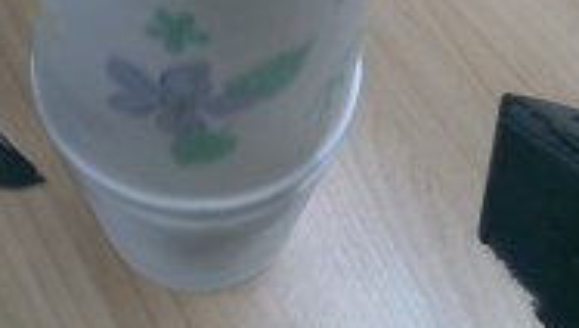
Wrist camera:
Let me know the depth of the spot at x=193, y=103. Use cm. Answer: Roughly 10.3 cm from the viewpoint.
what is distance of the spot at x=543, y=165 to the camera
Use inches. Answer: That's 3.6 in.
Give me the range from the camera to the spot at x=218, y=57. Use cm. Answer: I'd estimate 9.3 cm.
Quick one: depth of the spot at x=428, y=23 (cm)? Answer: About 28.7 cm from the camera.
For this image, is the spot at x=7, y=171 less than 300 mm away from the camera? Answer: Yes.
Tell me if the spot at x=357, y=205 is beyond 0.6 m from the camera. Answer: No.
